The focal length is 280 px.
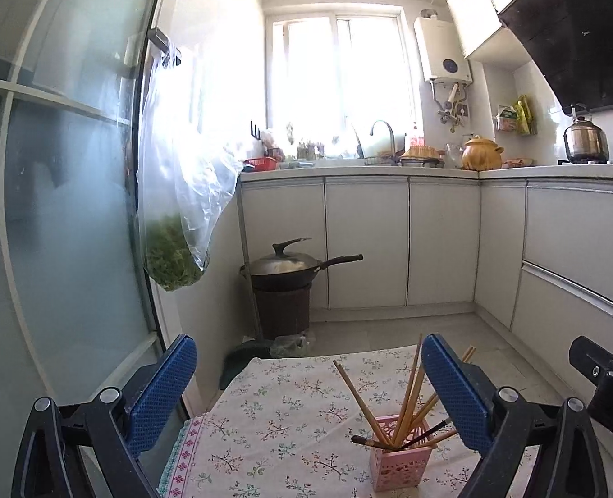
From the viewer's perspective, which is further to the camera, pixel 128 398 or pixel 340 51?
pixel 340 51

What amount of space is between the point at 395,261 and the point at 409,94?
1.303 metres

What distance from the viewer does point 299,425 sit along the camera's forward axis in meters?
0.427

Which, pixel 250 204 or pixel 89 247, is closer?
pixel 89 247

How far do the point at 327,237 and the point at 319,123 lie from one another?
982 mm

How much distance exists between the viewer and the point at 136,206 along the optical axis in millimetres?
396

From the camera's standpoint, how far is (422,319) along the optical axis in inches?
52.92

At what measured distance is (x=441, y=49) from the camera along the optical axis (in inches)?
53.98

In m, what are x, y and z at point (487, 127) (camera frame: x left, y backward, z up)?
(-1.163, -1.398, 0.802)

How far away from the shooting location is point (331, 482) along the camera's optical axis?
0.983ft

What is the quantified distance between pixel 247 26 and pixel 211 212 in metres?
1.643

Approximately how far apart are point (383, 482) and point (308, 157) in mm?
1798

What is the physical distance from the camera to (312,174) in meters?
1.244

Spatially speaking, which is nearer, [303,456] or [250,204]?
[303,456]

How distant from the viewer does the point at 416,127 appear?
1.694 meters

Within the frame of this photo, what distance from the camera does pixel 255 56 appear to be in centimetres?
150.9

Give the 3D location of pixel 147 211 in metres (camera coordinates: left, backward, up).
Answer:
(0.218, -0.334, 0.053)
